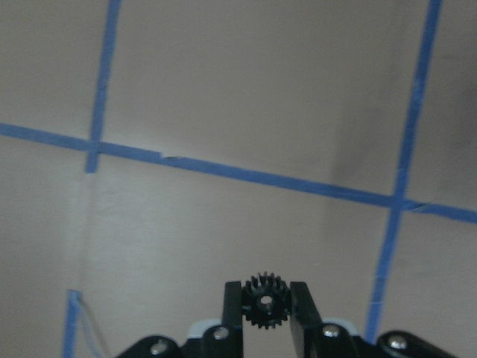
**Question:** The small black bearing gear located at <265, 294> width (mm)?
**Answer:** 19 mm

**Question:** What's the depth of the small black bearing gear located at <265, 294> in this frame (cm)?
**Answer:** 14.4 cm

